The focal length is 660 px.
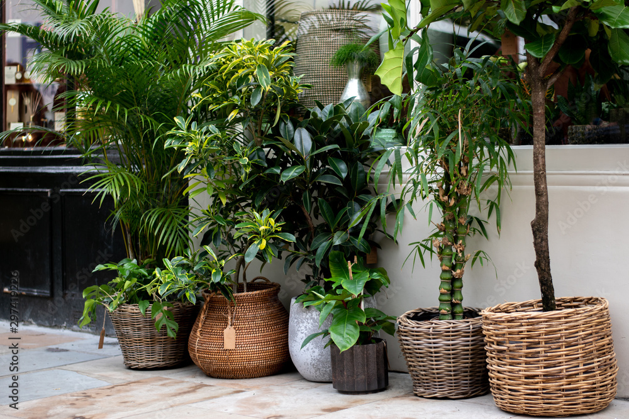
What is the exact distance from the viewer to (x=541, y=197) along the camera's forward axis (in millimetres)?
2578

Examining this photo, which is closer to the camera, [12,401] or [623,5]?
[623,5]

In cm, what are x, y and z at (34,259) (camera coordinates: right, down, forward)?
(-216, 39, 504)

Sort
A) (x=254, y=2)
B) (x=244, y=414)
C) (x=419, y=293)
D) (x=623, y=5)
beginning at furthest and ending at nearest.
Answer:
1. (x=254, y=2)
2. (x=419, y=293)
3. (x=244, y=414)
4. (x=623, y=5)

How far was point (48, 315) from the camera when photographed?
4.97m

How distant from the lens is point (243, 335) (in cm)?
335

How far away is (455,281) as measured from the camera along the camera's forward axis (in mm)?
2928

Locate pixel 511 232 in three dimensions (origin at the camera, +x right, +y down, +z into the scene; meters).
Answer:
(0.92, 0.11, 3.07)

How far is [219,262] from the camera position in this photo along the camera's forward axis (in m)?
3.28

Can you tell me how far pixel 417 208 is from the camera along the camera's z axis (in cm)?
339

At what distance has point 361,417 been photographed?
8.56 feet

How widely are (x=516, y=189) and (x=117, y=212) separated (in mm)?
2151

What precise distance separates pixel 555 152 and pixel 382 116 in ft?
2.64

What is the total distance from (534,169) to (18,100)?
439 cm

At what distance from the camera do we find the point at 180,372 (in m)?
3.62

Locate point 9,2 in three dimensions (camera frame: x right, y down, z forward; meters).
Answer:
(-2.52, -1.71, 5.41)

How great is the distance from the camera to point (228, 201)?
382 centimetres

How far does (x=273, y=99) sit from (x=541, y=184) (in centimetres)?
143

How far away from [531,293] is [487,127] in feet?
2.68

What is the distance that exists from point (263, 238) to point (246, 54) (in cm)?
91

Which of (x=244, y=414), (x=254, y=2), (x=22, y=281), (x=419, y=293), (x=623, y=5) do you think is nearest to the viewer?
(x=623, y=5)

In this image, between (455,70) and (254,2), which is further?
(254,2)

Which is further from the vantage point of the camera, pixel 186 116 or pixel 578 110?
pixel 186 116
